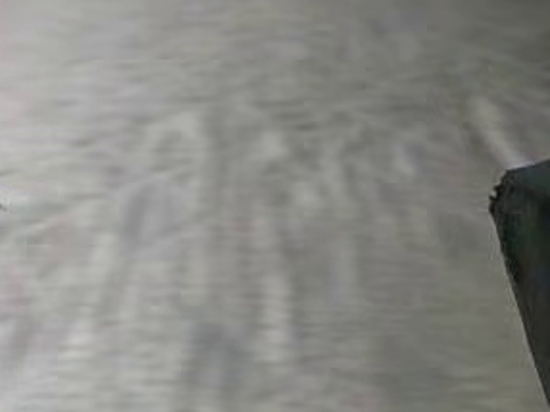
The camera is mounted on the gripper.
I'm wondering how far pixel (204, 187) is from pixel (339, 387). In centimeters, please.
27.6 centimeters
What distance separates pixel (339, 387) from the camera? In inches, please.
23.5 inches
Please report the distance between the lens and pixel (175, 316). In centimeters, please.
64.0 centimeters
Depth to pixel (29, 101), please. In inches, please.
36.3 inches
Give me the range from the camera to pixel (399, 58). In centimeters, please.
108.3 centimeters
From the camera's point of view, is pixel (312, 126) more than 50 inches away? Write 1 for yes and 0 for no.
0
